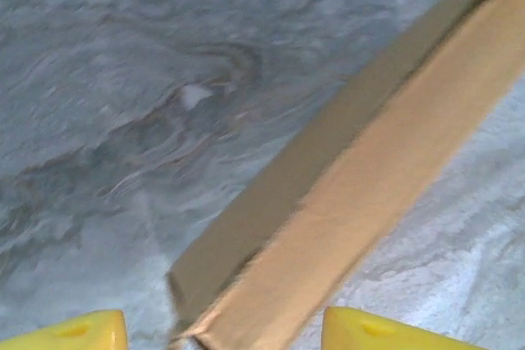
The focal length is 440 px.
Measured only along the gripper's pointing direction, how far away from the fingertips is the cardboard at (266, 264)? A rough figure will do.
5 centimetres.
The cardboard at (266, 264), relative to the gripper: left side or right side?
Right.
